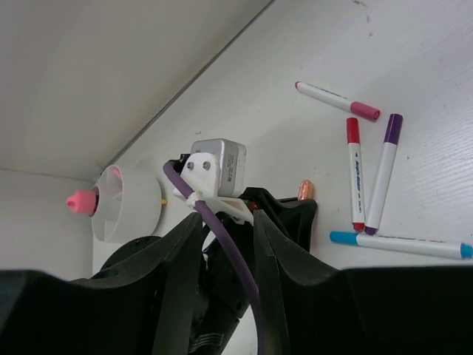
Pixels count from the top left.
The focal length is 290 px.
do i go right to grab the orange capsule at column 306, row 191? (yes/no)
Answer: yes
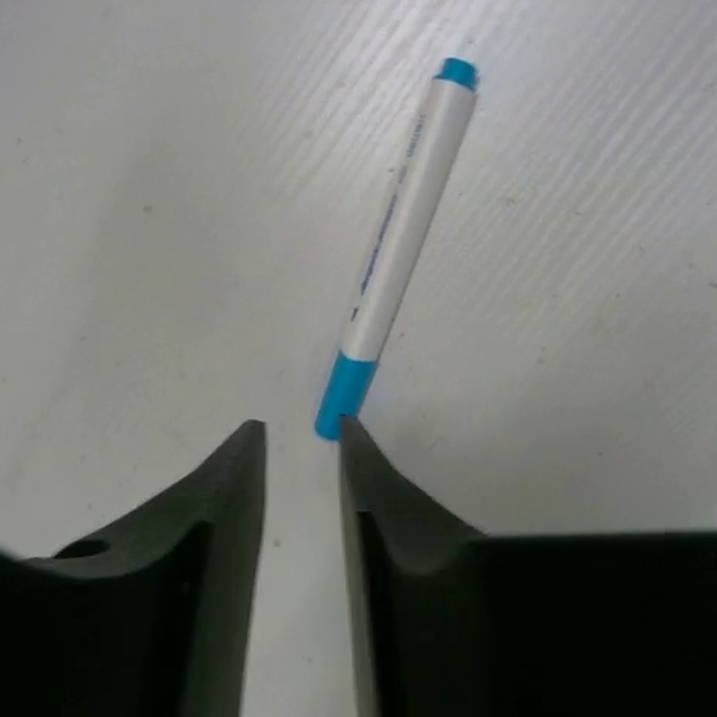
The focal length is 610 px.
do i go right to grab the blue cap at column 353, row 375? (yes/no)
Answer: yes
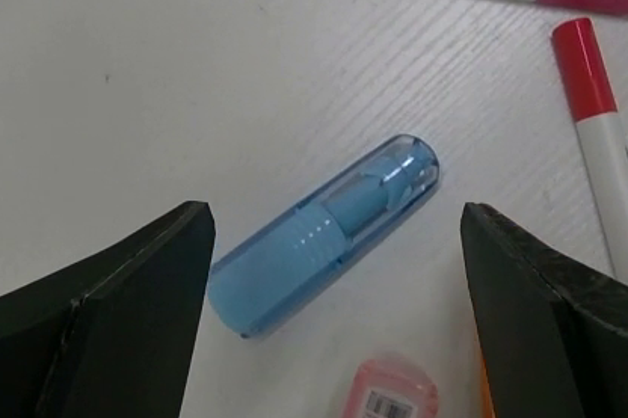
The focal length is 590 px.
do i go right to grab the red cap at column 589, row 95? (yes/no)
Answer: yes
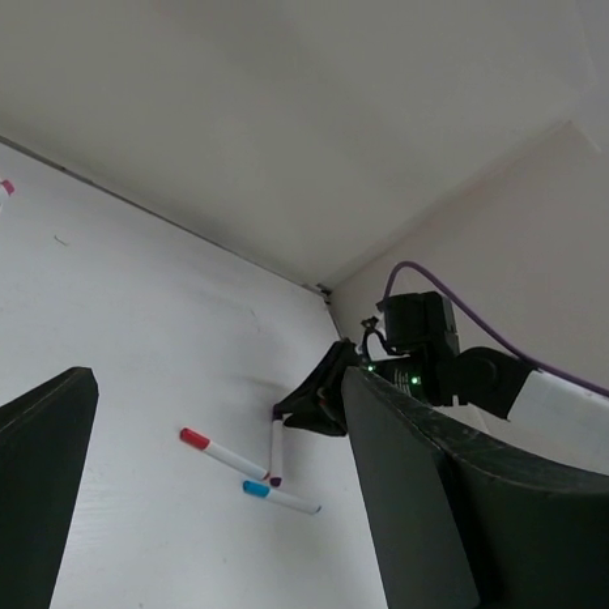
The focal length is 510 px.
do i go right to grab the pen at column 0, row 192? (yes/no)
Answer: no
